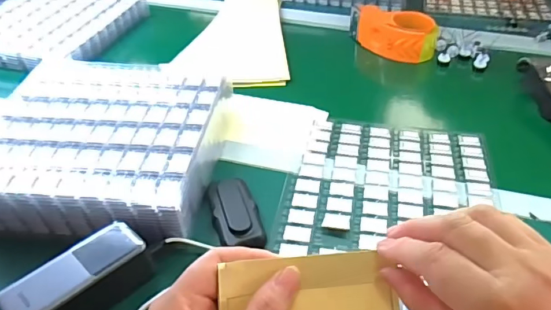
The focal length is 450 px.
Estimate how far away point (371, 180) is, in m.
0.573
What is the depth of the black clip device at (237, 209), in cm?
51.8
